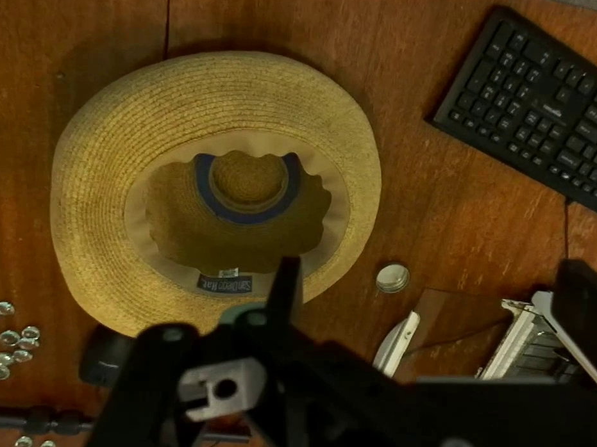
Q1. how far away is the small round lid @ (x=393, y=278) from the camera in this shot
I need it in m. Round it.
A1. 0.60

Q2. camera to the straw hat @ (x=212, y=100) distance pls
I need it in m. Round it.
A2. 0.40

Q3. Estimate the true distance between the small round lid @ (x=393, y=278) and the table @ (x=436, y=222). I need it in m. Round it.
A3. 0.09

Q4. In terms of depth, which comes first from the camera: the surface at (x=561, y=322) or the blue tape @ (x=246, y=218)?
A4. surface at (x=561, y=322)

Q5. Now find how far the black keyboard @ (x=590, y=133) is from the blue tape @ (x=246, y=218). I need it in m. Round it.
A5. 0.41

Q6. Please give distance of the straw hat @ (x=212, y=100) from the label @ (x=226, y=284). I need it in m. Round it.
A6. 0.19

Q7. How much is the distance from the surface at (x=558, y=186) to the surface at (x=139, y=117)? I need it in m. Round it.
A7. 0.48

